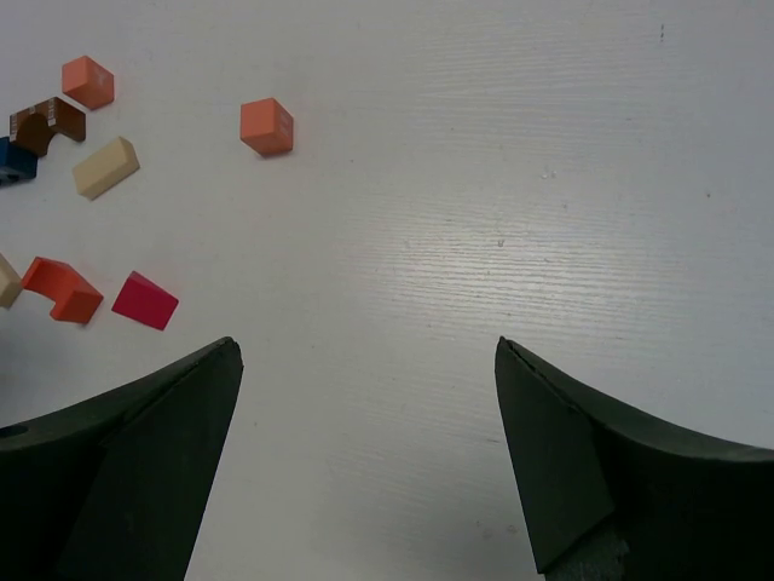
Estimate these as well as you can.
What lateral correction lines the TCP up with the orange cube near x=264, y=124? 8.8 cm to the left or so.
Can you tell me the distance from the gripper's fingers to the red block near x=143, y=301? About 29.6 cm from the red block near x=143, y=301.
If the gripper were to line up with the small pale tan block near x=111, y=164, would it shift left or right? Looks like left.
How far must you still advance to be level with the small pale tan block near x=111, y=164? Something like 27.1 cm.
